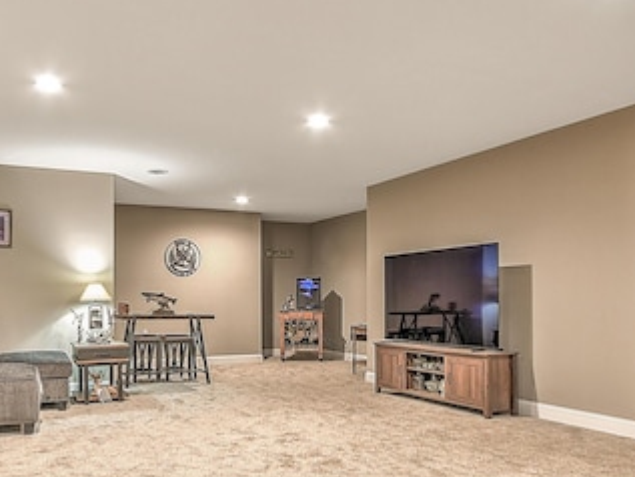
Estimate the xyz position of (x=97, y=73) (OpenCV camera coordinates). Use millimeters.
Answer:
(-1398, -1038, 3857)

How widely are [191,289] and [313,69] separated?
6289mm

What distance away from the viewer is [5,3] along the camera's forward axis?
291cm

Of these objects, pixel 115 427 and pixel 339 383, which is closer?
pixel 115 427

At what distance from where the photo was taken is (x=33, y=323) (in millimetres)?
6307

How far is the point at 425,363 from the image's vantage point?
613cm

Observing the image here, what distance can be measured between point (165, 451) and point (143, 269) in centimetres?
573

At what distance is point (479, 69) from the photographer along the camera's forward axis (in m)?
4.04

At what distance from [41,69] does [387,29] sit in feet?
6.88

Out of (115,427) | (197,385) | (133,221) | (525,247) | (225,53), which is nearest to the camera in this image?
(225,53)

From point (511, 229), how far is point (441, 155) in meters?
1.06

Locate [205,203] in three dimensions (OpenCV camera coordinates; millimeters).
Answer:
(-1700, -512, 9186)

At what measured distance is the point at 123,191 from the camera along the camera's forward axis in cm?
800

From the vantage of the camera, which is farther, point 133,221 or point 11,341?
point 133,221

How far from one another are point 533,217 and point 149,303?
5.77 metres

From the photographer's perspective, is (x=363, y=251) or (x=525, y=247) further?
(x=363, y=251)

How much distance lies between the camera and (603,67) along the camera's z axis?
4082mm

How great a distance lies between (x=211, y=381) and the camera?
731 cm

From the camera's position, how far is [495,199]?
237 inches

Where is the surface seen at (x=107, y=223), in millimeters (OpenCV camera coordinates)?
(-2386, -166, 6791)

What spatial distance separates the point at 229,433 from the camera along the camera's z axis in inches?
175

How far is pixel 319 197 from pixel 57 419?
4.95 meters

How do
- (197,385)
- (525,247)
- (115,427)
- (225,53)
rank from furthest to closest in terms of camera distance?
(197,385), (525,247), (115,427), (225,53)
